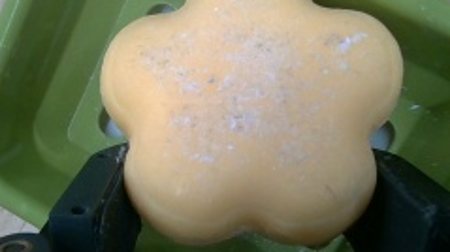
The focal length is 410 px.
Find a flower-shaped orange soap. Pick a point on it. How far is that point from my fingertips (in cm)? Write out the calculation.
Where the fingertips would meet: at (238, 192), depth ≈ 11.2 cm
Flower-shaped orange soap: at (253, 78), depth ≈ 7.1 cm
Ahead = object depth - fingertip depth = 7.1 - 11.2 = -4.1 cm
Right of the fingertips ≈ -0.1 cm
Down from the fingertips ≈ -2.2 cm
Straight-line distance = √(ahead² + right² + down²) = √((-4.1)² + (-0.1)² + (-2.2)²) = 4.7 cm
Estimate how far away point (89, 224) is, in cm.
6.9
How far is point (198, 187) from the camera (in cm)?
7.2
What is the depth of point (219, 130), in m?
0.072
